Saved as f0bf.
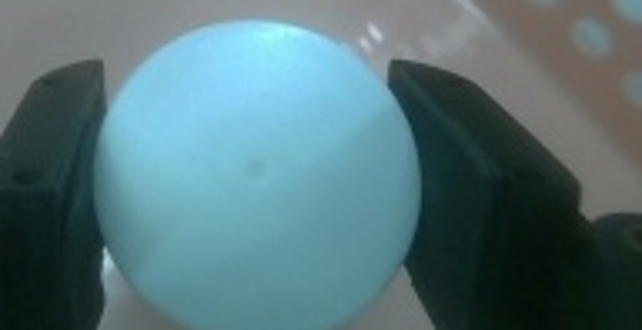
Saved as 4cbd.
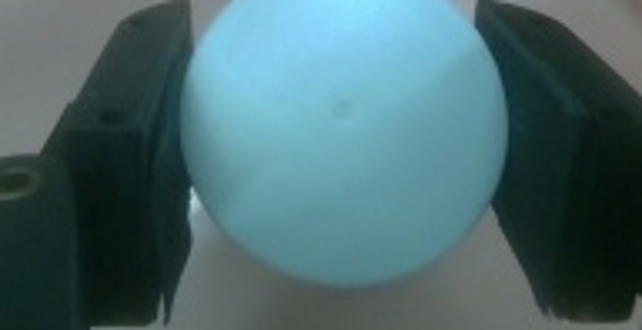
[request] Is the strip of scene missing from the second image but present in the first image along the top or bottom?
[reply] top
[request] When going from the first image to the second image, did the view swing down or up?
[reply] down
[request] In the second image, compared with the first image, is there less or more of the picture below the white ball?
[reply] more
